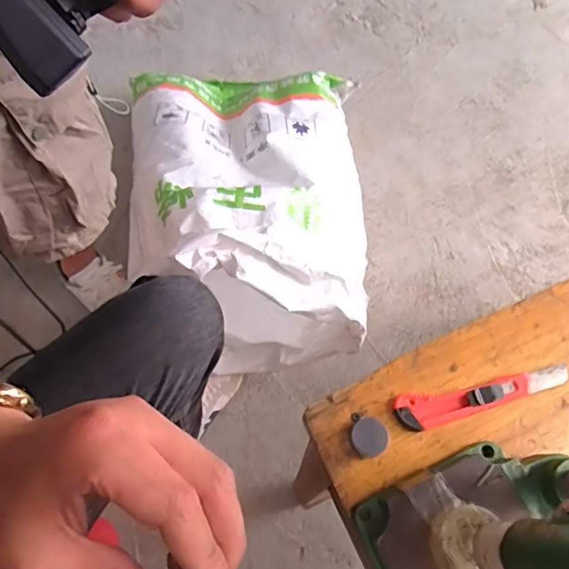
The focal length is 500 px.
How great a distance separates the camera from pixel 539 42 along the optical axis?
1.431m

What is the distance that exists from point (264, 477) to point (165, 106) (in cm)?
73.8

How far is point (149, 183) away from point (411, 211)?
1.993ft

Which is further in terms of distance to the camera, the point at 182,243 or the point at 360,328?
the point at 360,328

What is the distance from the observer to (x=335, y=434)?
0.451m

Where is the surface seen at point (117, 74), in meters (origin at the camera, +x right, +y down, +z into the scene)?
(-0.418, -0.526, 1.249)

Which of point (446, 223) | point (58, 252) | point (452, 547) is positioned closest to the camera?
point (452, 547)

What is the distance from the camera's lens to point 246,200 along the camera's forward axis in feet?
2.546

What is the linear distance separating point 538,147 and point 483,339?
3.138 feet

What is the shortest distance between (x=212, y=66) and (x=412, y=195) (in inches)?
24.57

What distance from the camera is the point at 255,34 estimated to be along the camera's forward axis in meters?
1.366

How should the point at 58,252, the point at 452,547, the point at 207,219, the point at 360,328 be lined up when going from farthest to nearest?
the point at 360,328 → the point at 207,219 → the point at 58,252 → the point at 452,547

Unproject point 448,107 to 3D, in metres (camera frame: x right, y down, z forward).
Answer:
(0.426, -0.460, 1.292)

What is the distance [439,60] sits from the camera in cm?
137.2

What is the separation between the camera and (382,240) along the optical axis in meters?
1.116

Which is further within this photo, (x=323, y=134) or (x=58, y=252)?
(x=323, y=134)

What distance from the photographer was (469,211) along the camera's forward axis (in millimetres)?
1166

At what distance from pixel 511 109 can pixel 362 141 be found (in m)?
0.429

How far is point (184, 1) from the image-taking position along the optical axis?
4.209ft

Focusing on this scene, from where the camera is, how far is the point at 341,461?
440 mm

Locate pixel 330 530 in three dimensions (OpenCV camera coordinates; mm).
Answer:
(79, 426, 865)

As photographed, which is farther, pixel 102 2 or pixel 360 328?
pixel 360 328

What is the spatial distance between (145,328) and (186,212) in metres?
0.317
